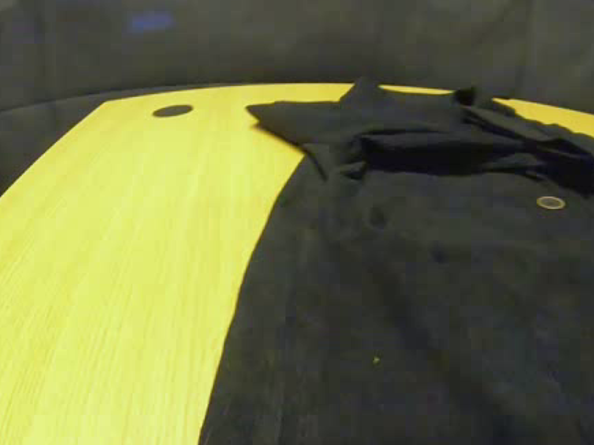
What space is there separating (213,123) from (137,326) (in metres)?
0.339

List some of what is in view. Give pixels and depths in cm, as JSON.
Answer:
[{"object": "dark buttoned garment", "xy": [460, 370], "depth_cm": 16.4}, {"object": "yellow wooden table", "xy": [38, 303], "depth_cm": 21.1}]

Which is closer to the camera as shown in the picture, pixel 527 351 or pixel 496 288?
pixel 527 351

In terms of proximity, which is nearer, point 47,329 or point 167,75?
point 47,329

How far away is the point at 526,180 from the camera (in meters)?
0.332

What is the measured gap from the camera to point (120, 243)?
26.3 centimetres

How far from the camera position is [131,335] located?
0.192 metres

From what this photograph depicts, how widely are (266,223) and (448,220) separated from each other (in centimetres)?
11.9

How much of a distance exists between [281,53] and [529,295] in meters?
0.699

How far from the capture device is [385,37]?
736 millimetres

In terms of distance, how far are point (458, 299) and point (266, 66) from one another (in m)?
0.696

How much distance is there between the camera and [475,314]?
19.7cm

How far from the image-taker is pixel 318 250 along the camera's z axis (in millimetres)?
241

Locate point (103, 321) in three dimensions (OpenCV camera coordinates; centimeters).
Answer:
(-10.0, 5.3, 20.0)

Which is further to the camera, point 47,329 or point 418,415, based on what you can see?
point 47,329

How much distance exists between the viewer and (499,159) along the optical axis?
337 millimetres

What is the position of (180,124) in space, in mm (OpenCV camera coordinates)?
(-132, -135, 484)

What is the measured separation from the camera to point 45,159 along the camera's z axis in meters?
0.422
